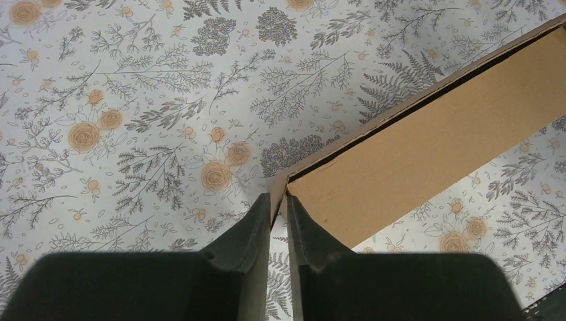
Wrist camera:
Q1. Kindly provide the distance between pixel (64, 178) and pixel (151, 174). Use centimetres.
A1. ~11.0 cm

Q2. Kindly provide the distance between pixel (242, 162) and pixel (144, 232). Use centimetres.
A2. ~15.1 cm

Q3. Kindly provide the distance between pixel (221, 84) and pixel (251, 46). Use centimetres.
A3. ~7.2 cm

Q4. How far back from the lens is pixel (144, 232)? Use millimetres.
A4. It's 359 mm away.

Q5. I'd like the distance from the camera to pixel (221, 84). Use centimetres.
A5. Depth: 39.6 cm.

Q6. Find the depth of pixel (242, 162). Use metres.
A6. The depth is 0.380 m.

